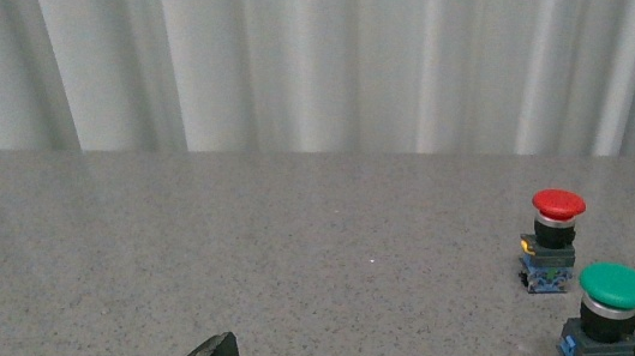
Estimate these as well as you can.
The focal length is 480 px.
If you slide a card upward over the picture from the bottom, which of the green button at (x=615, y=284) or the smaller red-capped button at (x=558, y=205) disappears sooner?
the green button

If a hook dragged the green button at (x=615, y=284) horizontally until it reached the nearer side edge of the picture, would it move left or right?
right

